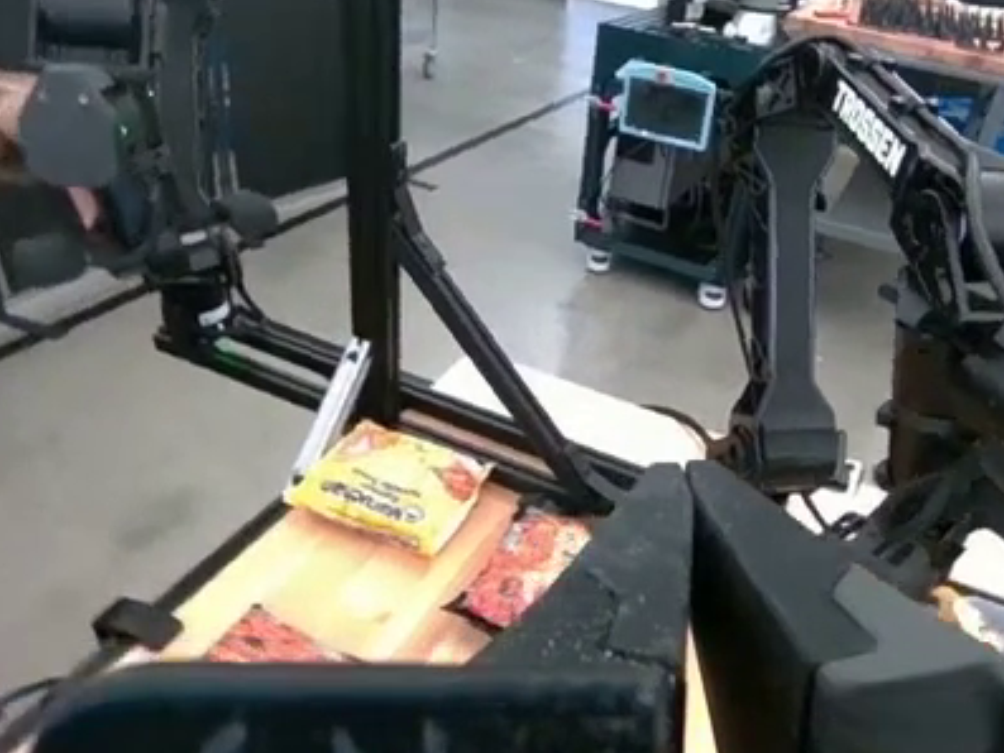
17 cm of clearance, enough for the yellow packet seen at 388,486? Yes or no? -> Yes
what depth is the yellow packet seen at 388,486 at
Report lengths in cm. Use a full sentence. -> By my estimate, the yellow packet seen at 388,486 is 68.8 cm from the camera.
